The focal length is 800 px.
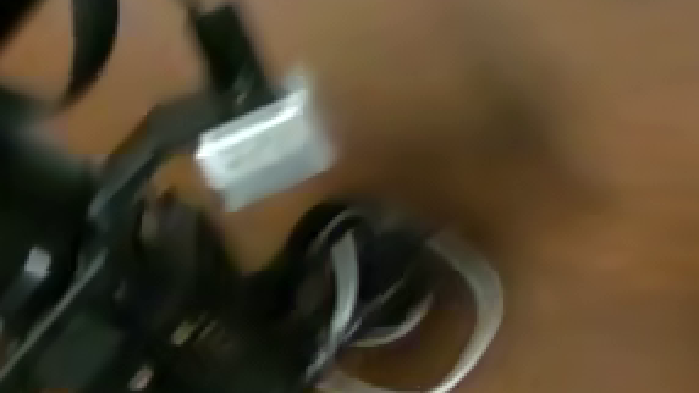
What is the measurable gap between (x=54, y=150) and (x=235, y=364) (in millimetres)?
93

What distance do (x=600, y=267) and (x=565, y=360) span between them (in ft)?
0.164

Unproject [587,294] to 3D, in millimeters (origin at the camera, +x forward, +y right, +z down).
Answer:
(367, 114, 47)

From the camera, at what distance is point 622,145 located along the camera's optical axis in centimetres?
40.8

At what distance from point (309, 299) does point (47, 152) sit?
4.04 inches

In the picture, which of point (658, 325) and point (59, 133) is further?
point (59, 133)

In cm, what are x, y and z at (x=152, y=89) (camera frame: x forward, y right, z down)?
(60.0, -14.0, -7.8)

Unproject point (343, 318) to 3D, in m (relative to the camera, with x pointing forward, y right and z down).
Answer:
(0.302, -0.001, 0.046)

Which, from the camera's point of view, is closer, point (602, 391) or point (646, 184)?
point (602, 391)

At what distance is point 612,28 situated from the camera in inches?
18.06

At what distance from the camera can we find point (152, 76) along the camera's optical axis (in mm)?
610

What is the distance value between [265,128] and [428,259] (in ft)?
0.622

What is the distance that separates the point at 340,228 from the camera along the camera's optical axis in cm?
31.4

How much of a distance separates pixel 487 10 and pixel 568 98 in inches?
3.96

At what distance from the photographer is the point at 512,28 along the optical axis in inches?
19.36

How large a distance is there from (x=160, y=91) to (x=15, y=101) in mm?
341

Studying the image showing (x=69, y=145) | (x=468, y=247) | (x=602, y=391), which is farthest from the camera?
(x=69, y=145)

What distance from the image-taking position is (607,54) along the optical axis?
0.448m

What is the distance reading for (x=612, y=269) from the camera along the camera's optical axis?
370mm

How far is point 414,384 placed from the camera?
0.377m

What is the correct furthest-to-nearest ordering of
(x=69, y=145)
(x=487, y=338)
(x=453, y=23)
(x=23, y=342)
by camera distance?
1. (x=69, y=145)
2. (x=453, y=23)
3. (x=487, y=338)
4. (x=23, y=342)

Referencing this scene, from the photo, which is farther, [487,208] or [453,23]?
[453,23]

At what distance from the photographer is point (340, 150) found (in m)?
0.488
